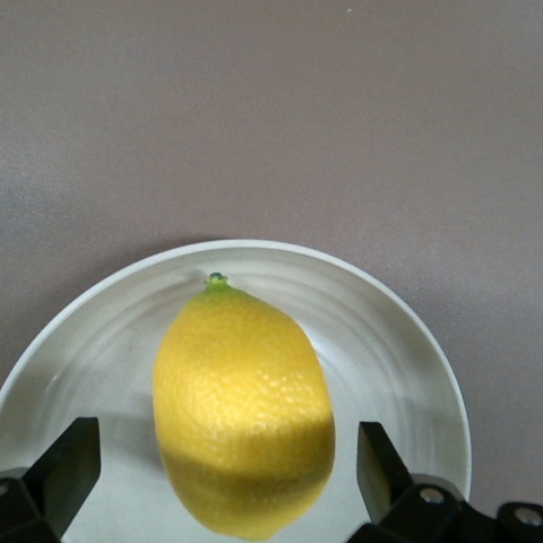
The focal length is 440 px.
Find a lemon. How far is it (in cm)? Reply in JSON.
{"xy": [241, 412], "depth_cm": 13.0}
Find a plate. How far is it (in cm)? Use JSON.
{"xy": [94, 339], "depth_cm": 17.0}
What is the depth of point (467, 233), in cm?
21.1
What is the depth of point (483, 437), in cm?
21.8
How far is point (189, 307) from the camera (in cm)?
15.5
